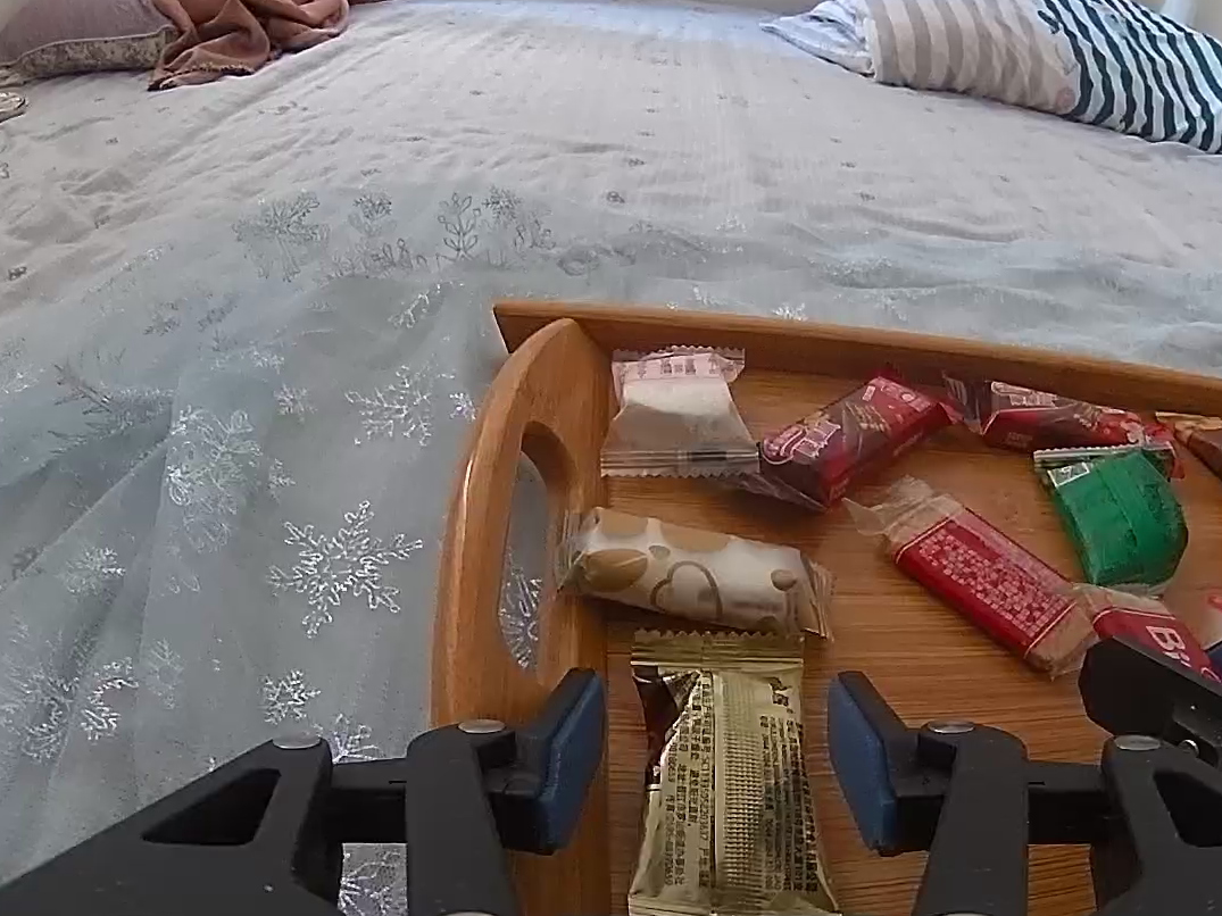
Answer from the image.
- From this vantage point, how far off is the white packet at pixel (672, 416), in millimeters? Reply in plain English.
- In this image, the depth of the white packet at pixel (672, 416) is roughly 251 mm.
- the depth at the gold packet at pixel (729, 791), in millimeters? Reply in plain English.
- The range from the camera to the gold packet at pixel (729, 791) is 159 mm.
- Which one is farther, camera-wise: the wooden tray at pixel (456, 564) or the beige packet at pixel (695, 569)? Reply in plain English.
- Depth comparison of the wooden tray at pixel (456, 564) and the beige packet at pixel (695, 569): the farther is the beige packet.
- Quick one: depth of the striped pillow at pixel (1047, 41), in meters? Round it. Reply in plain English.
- The camera sees the striped pillow at pixel (1047, 41) at a depth of 1.01 m.
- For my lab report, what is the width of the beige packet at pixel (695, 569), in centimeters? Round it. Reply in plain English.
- From the image, the width of the beige packet at pixel (695, 569) is estimated at 2 cm.
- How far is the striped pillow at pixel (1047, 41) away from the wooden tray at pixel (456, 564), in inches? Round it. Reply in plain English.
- The segment joining the striped pillow at pixel (1047, 41) and the wooden tray at pixel (456, 564) has a length of 46 in.
